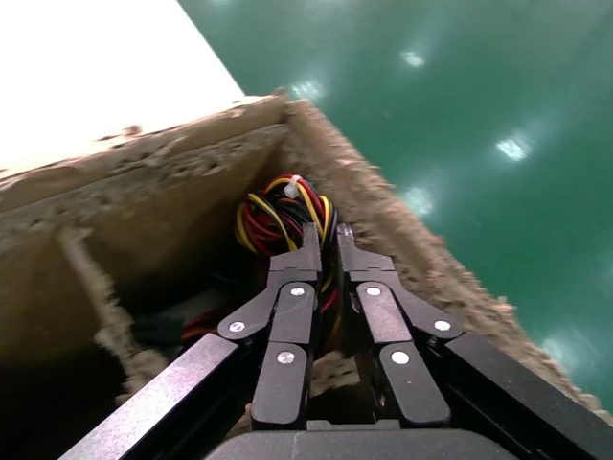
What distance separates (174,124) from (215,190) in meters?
0.03

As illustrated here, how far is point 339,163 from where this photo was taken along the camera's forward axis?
0.18m

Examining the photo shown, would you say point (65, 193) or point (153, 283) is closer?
point (65, 193)

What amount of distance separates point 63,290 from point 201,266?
7.5 cm

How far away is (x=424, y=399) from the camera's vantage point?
8.0 cm

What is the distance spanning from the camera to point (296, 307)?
0.11 meters

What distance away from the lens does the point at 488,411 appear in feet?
0.29

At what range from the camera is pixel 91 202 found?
5.94 inches

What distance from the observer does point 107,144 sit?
154mm

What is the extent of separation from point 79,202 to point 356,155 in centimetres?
10.9

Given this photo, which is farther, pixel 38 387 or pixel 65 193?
pixel 38 387

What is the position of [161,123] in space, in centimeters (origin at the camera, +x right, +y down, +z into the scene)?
(-5.8, -4.3, 16.7)

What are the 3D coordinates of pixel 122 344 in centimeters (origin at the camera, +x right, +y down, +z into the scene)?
(-6.3, 3.9, 14.1)

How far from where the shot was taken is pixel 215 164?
177 mm

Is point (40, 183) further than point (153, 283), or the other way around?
point (153, 283)

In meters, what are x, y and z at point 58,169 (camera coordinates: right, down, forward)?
(-0.084, -0.021, 0.140)

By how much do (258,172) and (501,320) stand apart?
0.12 metres

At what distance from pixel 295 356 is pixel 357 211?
0.09 meters

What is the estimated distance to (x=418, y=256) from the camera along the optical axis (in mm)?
161

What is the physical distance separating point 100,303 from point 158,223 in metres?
0.05

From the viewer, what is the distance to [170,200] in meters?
0.17
